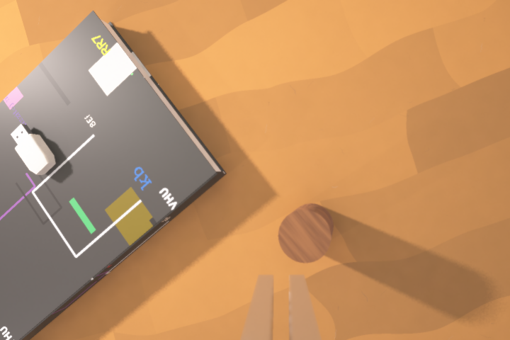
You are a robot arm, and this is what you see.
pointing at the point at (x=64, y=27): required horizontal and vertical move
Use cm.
Move the gripper 17.6cm to the left and 8.0cm up.
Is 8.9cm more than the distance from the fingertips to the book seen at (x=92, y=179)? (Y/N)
N
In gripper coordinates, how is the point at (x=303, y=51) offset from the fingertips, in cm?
You'd move 1.6cm to the right, 6.5cm up and 16.0cm forward.
